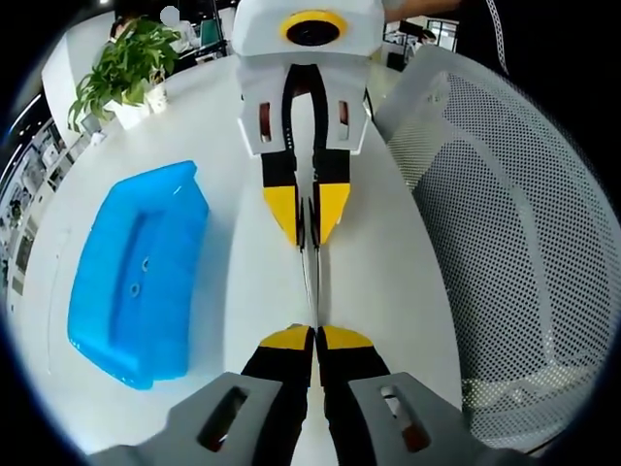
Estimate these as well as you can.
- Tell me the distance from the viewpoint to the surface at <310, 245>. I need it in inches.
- About 6.2 inches
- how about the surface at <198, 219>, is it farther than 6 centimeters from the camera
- Yes
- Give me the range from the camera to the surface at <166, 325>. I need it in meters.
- About 0.092 meters
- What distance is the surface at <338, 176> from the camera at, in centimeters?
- About 12.7 centimeters
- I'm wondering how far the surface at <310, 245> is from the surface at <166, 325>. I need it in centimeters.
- About 12.0 centimeters
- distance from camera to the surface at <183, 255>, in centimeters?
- About 12.8 centimeters
